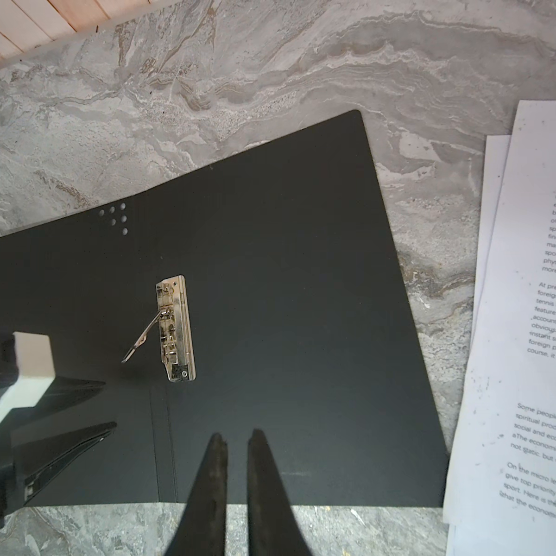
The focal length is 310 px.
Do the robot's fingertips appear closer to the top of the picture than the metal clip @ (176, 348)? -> No.
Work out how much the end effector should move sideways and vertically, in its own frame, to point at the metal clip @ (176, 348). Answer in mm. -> 54mm left; 121mm down.
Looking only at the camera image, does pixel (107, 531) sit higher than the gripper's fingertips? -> No.
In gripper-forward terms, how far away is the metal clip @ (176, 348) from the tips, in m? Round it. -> 0.19m.
